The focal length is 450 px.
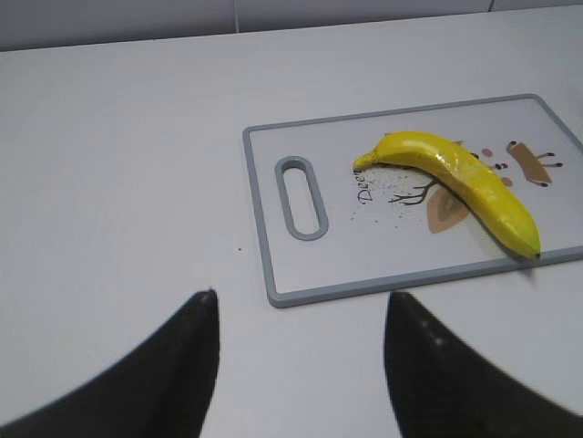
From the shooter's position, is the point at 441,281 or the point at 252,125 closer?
the point at 441,281

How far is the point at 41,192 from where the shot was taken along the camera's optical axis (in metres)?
0.45

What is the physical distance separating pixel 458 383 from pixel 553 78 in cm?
59.2

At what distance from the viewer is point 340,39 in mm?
623

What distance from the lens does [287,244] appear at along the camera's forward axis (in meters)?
0.40

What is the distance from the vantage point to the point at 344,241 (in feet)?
1.32

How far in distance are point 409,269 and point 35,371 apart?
305 millimetres

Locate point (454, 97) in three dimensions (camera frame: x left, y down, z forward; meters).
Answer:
(-0.191, -0.130, 0.538)

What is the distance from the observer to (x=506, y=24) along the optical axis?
64.0cm

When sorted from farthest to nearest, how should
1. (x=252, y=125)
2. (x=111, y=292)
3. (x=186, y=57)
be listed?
(x=186, y=57)
(x=252, y=125)
(x=111, y=292)

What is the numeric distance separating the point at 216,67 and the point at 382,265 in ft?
1.17

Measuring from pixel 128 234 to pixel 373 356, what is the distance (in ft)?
0.80

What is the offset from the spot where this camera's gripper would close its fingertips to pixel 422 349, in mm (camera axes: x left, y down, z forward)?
(-23, -4, -30)

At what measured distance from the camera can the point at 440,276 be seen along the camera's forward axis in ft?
1.25

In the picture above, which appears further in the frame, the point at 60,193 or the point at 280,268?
the point at 60,193

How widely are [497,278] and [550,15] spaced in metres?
0.48

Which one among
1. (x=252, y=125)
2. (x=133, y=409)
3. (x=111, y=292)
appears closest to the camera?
(x=133, y=409)

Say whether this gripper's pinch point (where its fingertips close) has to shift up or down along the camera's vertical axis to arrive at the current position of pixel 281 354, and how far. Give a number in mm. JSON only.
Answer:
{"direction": "down", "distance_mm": 82}

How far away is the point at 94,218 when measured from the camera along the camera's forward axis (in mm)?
431

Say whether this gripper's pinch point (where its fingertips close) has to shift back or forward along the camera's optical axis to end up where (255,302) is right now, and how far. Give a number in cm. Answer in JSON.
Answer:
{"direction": "forward", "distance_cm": 25.3}

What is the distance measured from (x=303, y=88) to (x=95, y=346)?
1.201 ft

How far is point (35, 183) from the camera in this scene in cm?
46.1

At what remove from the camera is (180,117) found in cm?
52.4

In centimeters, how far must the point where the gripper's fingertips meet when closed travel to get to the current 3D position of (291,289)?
25.7

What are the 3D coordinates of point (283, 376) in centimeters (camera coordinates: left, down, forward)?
(0.8, 12.7, 33.5)

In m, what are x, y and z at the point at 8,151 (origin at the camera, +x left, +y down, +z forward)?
(0.312, -0.060, 0.493)

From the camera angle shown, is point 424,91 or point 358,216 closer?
point 358,216
